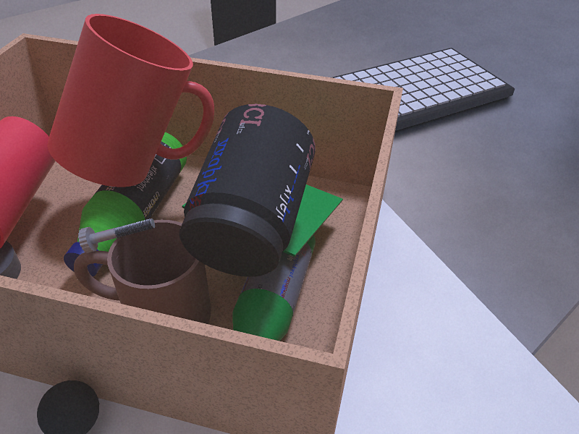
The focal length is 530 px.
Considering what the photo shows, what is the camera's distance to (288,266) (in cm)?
42.7

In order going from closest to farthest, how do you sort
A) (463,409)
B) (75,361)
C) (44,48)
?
1. (75,361)
2. (463,409)
3. (44,48)

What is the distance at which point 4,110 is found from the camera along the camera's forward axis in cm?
54.3

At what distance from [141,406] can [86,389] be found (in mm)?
43

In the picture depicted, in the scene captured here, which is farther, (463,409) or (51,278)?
(51,278)

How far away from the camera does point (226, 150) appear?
0.367 m

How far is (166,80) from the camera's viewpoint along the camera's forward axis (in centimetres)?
41.1

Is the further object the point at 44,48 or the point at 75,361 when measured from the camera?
the point at 44,48

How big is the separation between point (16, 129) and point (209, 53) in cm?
37.9

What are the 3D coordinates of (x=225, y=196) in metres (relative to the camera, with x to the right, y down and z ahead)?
(-0.041, -0.013, 0.342)

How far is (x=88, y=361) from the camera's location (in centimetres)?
35.4

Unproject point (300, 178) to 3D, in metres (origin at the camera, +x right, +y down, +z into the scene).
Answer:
(0.008, -0.028, 0.381)

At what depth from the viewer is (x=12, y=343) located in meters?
0.366

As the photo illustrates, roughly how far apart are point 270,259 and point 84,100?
19.5cm

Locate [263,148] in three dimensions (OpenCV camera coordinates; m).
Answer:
(-0.018, -0.047, 0.365)

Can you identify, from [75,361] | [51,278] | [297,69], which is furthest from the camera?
[297,69]

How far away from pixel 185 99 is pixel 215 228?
25.6 centimetres

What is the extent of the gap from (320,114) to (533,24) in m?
0.561

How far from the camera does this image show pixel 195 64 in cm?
52.1

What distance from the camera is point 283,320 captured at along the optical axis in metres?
0.400

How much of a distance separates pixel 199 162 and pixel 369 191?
0.192m

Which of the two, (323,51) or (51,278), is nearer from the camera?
(51,278)

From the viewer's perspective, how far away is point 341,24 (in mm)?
869
